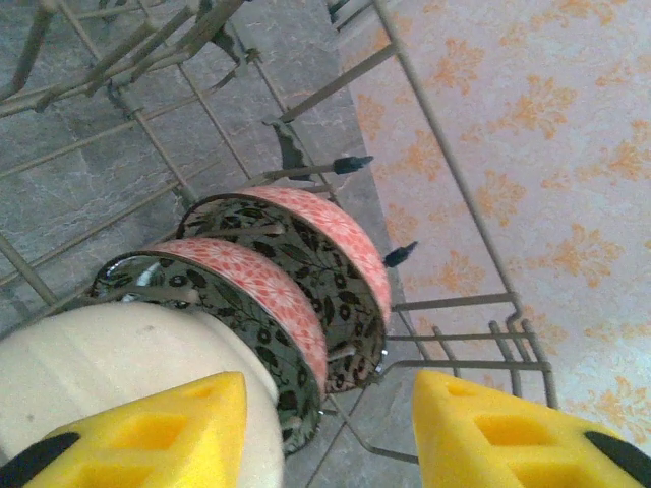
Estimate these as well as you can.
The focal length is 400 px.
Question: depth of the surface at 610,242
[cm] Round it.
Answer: 34

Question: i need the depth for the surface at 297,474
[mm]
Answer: 283

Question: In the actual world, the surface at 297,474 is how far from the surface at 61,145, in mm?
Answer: 263

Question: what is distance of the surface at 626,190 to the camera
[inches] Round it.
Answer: 13

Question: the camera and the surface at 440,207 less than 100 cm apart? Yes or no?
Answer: yes

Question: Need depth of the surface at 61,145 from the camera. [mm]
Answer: 222

